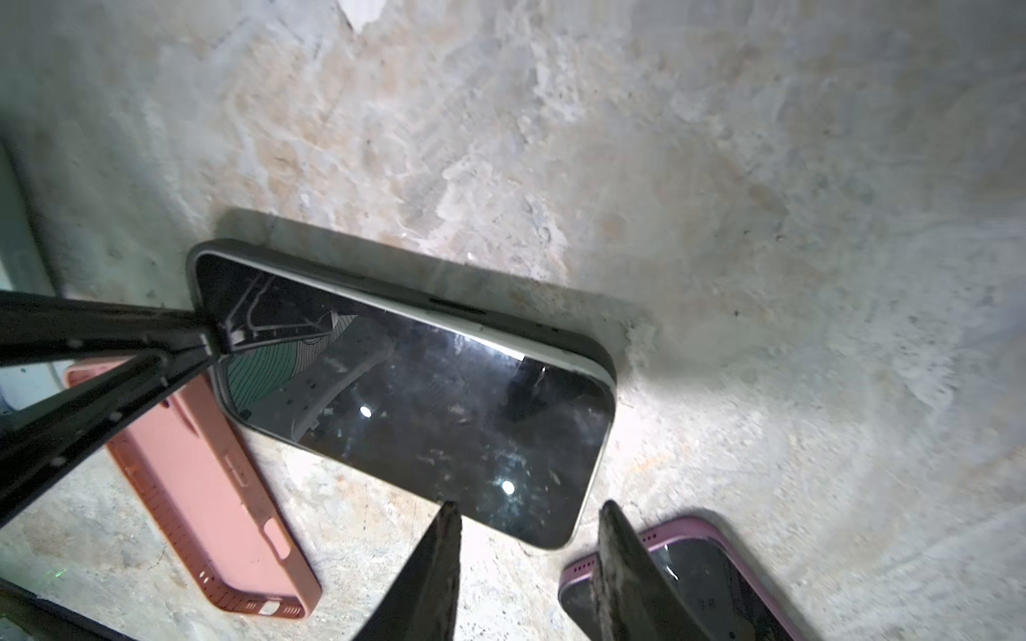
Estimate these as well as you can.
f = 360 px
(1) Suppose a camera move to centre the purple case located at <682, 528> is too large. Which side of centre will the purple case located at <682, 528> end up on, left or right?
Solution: left
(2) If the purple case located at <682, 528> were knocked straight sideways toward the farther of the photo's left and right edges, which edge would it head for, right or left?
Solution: left
